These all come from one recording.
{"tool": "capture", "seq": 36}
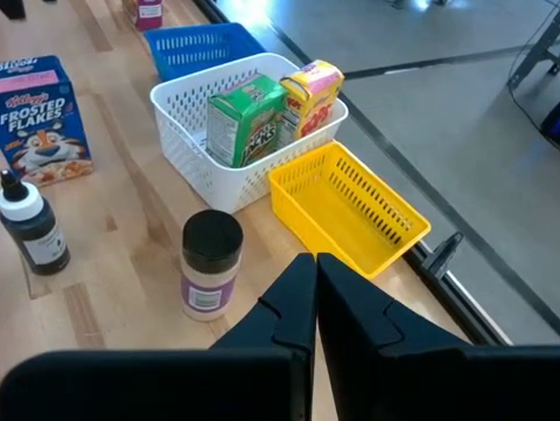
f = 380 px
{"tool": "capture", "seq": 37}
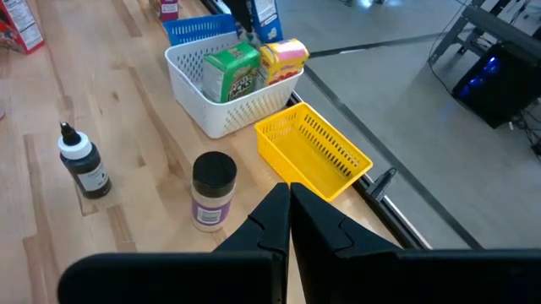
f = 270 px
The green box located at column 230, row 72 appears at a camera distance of 15.1in.
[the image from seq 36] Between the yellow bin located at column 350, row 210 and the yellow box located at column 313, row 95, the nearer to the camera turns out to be the yellow box.
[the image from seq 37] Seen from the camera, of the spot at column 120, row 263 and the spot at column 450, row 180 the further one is the spot at column 450, row 180.
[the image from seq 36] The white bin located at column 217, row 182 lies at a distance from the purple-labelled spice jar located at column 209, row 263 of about 5.1in.
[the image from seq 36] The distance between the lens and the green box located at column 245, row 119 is 13.7in.
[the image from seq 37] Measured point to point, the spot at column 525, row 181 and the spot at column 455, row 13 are 104.0in apart.
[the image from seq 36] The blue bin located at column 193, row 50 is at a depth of 22.5in.
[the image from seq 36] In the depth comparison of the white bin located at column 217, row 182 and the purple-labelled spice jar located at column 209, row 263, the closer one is the purple-labelled spice jar.
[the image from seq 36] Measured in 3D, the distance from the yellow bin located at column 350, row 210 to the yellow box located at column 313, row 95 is 5.9in.
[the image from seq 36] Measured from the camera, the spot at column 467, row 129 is 83.3in away.
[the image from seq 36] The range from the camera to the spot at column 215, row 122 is 14.2in.
